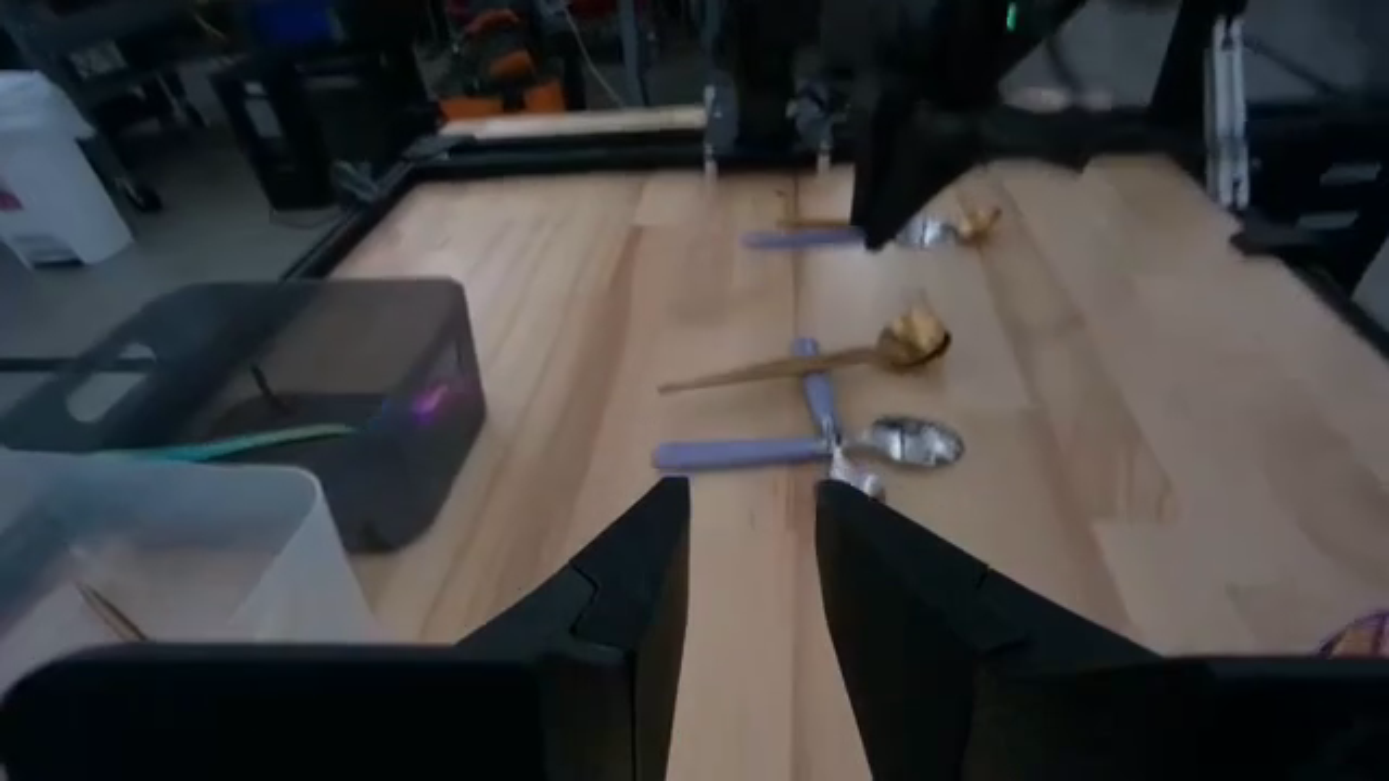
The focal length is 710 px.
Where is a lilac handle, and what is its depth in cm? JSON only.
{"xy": [682, 456], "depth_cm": 37.8}
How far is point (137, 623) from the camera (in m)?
0.33
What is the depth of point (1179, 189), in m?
0.59
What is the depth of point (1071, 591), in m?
0.30
